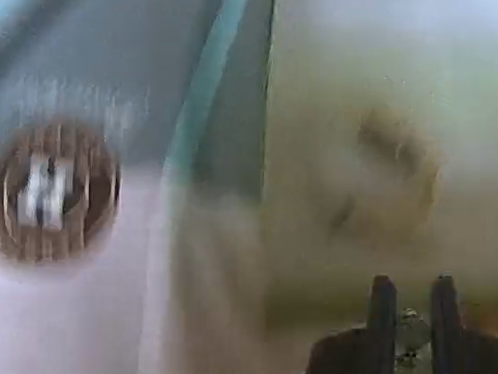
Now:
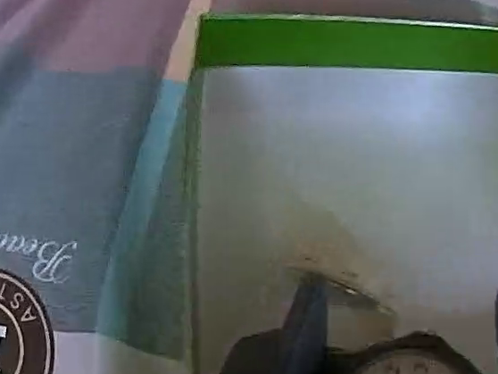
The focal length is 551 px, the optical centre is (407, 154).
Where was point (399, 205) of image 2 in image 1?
[442, 95]
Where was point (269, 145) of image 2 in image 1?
[329, 35]
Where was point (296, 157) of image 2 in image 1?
[353, 47]
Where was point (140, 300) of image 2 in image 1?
[205, 156]
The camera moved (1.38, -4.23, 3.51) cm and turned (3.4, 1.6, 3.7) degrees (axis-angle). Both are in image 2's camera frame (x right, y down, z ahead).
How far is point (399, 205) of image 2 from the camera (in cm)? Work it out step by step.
Match in image 1: (442, 95)
Lens distortion: small
Corrected for the turn = (442, 95) rotated by (-3.4, -1.6, -3.7) degrees = (424, 126)
Shift in y = 126 - 205 = -79 px
Pixels from centre = 126 - 154 = -28 px
Depth = (focal length * move down - pixels from centre * move ahead) / shift = (551 * (-4.23) - (-28) * 3.51) / (-79) = (-2330.73 - (-98.28)) / (-79) = -2232.45 / (-79) = 28.3 cm
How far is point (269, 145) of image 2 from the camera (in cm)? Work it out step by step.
Match in image 1: (329, 35)
Lens distortion: small
Corrected for the turn = (329, 35) rotated by (-3.4, -1.6, -3.7) degrees = (308, 74)
Shift in y = 74 - 145 = -71 px
Pixels from centre = 74 - 154 = -80 px
Depth = (focal length * move down - pixels from centre * move ahead) / shift = (551 * (-4.23) - (-80) * 3.51) / (-71) = (-2330.73 - (-280.8)) / (-71) = -2049.93 / (-71) = 28.9 cm
